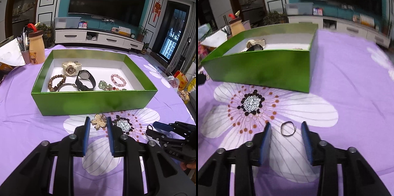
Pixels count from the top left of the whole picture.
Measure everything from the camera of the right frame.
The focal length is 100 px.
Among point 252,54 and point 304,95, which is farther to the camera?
point 304,95

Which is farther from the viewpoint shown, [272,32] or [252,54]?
[272,32]

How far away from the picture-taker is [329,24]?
1361mm

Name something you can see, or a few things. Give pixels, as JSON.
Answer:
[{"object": "thin dark ring", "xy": [288, 131]}]

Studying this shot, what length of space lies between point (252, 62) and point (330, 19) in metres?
1.809

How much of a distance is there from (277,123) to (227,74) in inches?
6.04

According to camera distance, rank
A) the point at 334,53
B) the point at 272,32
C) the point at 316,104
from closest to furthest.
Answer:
the point at 316,104, the point at 334,53, the point at 272,32

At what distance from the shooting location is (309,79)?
142 mm

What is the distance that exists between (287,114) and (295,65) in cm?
7.0

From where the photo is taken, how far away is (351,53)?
9.99 inches

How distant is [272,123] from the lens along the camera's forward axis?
136 mm

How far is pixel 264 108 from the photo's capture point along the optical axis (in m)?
0.152

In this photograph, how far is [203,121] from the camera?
13.8 centimetres

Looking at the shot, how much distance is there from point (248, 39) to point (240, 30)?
113 mm

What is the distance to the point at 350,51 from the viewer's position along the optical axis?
260 millimetres

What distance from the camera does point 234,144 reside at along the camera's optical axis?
115 mm

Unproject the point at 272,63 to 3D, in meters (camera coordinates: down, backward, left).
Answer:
(-0.049, -0.132, 0.031)

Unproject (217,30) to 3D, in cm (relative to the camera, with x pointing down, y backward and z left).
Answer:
(-41.8, -36.1, 46.1)
